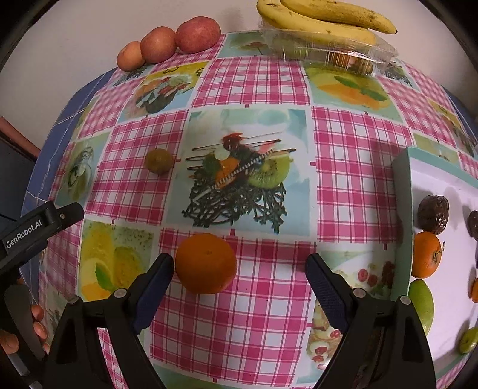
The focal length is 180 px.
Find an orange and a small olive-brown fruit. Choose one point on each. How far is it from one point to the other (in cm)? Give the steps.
Orange: pixel (206, 263), depth ≈ 9.9 cm
Small olive-brown fruit: pixel (159, 161), depth ≈ 14.8 cm
Offset in the image plane ≈ 8.8 cm
Depth offset = 14.8 - 9.9 = 4.9 cm
Straight-line distance = √(offset in the image plane² + depth offset²) = √(8.8² + 4.9²) = 10.1 cm
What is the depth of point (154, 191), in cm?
15.6
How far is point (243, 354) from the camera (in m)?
0.10
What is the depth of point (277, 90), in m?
0.16
